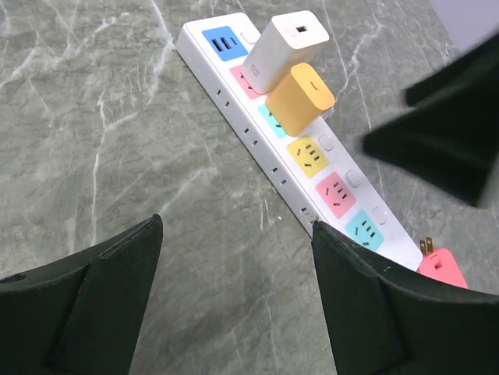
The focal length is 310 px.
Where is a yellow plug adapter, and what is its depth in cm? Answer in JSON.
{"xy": [302, 95], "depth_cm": 23.6}
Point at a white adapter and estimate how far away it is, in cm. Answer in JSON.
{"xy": [293, 37], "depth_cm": 22.9}
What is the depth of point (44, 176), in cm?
19.7
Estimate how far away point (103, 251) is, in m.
0.098
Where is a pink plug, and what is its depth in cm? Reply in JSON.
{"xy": [439, 266], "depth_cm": 32.0}
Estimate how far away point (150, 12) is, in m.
0.289
